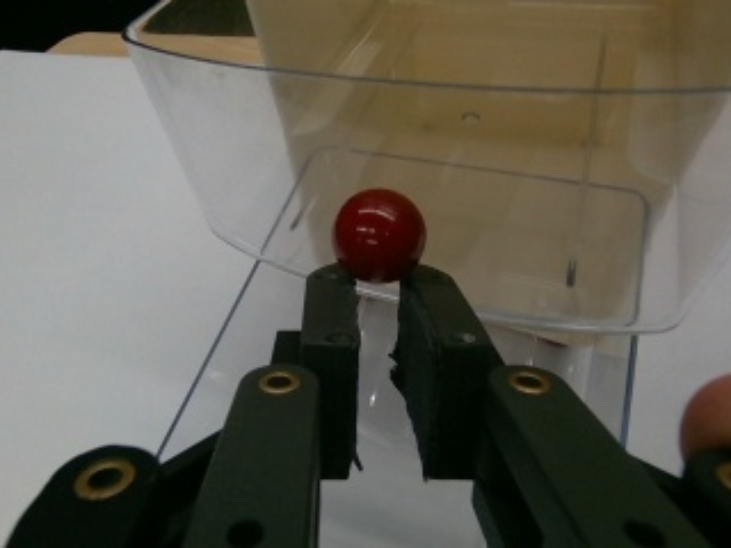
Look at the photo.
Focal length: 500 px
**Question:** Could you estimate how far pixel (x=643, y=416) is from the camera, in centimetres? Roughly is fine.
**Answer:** 21

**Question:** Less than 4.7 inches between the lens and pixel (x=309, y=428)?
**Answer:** Yep

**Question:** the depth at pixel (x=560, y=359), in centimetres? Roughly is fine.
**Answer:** 23

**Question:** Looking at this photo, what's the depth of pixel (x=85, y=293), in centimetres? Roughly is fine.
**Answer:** 29

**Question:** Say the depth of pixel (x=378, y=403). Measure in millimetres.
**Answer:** 221

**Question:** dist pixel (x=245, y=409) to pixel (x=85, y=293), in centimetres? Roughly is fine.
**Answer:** 27

